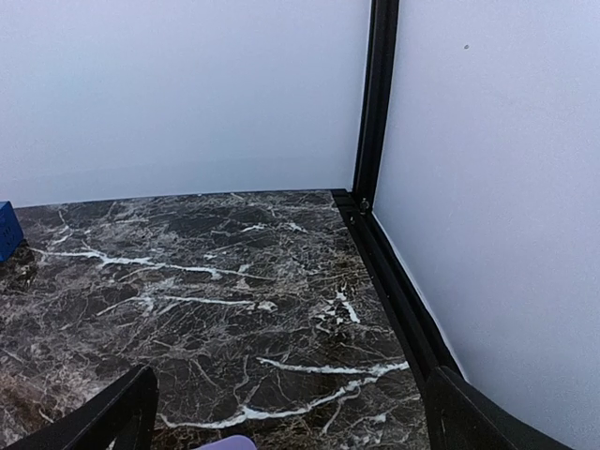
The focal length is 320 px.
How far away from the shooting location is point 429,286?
0.323 m

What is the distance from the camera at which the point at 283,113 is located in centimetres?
44.0

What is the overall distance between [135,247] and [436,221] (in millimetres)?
335

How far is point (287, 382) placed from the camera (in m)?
0.214

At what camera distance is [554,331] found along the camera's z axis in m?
0.162

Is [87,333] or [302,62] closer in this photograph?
[87,333]

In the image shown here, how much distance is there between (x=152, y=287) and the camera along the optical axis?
0.946 feet

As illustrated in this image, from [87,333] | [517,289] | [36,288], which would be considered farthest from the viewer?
[36,288]

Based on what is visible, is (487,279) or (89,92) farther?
(89,92)

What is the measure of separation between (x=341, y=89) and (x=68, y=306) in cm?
43.6

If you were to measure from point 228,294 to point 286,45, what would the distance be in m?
0.327

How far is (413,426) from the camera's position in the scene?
0.182 metres

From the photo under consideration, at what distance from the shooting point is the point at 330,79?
0.422m

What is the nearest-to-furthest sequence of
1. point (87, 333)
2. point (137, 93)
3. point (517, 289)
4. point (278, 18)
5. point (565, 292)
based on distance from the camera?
point (565, 292)
point (517, 289)
point (87, 333)
point (278, 18)
point (137, 93)

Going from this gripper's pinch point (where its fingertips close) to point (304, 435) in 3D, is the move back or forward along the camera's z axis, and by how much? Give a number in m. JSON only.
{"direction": "forward", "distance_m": 0.086}

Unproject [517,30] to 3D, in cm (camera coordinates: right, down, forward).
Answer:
(17.7, -15.3, 17.5)

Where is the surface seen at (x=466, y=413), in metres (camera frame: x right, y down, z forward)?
(0.047, 0.050, 0.067)

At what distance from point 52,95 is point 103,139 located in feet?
0.370

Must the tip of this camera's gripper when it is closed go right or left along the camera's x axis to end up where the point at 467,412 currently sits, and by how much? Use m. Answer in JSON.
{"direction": "right", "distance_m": 0.047}

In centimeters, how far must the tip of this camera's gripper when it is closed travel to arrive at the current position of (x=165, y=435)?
14.4

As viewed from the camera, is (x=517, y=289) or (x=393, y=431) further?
(x=517, y=289)

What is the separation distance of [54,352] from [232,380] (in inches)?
6.27

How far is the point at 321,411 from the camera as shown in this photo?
19.5 cm

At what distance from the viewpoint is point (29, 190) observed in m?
0.430

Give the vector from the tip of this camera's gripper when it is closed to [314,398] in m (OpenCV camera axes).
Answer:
(0.016, 0.069, 0.110)

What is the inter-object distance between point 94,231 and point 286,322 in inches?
10.93

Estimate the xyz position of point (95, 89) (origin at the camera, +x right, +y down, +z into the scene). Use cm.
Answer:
(-28.1, -19.5, 37.4)
